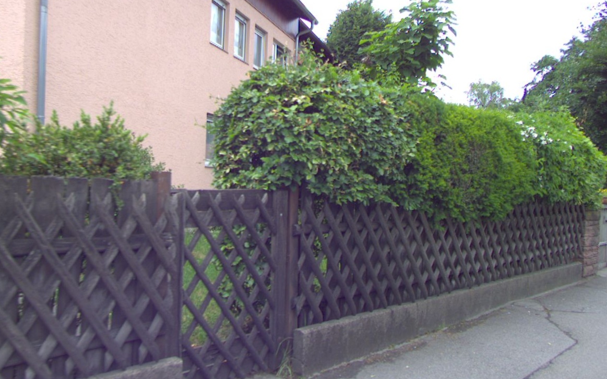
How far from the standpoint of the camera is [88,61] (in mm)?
7299

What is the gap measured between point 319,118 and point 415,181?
1.12 m

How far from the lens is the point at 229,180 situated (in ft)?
12.7

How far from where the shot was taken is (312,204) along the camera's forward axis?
3684 millimetres

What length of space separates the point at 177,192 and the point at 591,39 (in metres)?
12.0

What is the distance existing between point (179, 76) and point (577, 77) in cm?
880

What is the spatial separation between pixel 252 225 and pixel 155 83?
20.6 feet

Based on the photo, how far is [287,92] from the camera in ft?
12.4

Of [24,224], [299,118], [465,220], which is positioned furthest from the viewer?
[465,220]

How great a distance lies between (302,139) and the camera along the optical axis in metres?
3.59

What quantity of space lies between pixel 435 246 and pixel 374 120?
1533mm

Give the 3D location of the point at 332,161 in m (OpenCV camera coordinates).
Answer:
(0.20, -0.20, 3.82)

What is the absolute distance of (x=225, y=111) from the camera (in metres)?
4.01

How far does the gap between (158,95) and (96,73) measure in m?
1.76

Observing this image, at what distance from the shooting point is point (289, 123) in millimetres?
3635

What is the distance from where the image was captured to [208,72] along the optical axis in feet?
36.3

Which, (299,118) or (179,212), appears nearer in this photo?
(179,212)

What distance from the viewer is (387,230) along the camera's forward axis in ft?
14.7

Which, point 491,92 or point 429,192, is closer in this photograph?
point 429,192

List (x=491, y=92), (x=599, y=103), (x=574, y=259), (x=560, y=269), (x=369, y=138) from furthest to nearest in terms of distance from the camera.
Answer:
(x=491, y=92) > (x=599, y=103) > (x=574, y=259) > (x=560, y=269) > (x=369, y=138)

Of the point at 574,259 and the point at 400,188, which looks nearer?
the point at 400,188

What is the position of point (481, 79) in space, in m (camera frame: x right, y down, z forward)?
(25.87, -15.73, 81.42)

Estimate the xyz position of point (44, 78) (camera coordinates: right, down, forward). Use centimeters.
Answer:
(-343, -142, 643)
